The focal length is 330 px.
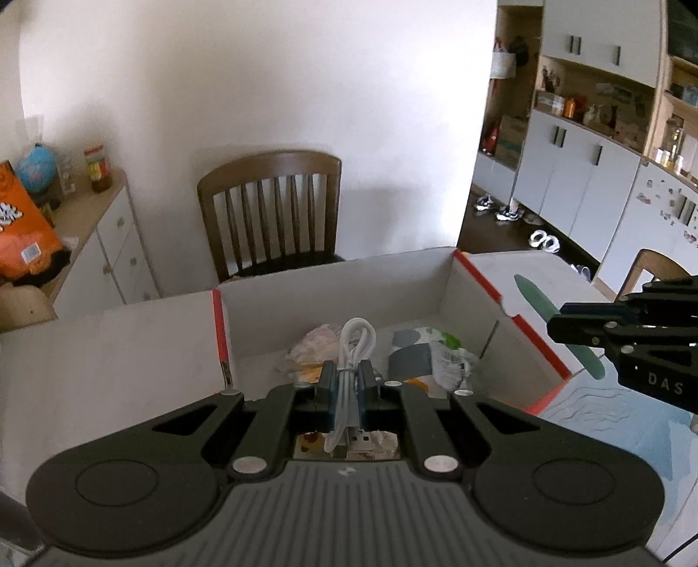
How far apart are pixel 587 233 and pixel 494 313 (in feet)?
7.076

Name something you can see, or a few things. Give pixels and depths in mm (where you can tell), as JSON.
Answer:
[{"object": "red-and-white box", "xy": [332, 284], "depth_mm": 346}, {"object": "grey-and-white packet", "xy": [419, 358], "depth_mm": 329}, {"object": "white table", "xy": [100, 349], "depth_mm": 351}, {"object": "coiled white USB cable", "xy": [354, 349]}]

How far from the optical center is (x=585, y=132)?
157.1 centimetres

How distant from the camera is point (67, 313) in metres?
0.424

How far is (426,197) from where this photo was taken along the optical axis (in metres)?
1.251

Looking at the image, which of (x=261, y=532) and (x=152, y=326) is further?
(x=152, y=326)

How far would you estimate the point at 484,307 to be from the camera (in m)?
0.339

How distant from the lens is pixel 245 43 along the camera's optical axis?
69.7 centimetres

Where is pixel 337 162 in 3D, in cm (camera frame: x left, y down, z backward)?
(2.8, -40.3, -97.0)

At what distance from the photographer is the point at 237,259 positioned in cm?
101.6

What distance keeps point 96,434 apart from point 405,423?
368mm

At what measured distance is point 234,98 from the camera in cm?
79.9

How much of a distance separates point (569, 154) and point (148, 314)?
250.2 centimetres

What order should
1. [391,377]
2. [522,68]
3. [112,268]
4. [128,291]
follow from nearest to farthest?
[391,377]
[112,268]
[128,291]
[522,68]

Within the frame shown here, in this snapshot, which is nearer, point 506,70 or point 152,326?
point 152,326

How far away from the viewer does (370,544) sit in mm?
39

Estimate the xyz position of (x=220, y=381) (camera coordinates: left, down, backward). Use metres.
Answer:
(0.143, 0.102, -0.340)

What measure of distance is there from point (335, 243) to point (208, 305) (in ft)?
2.498
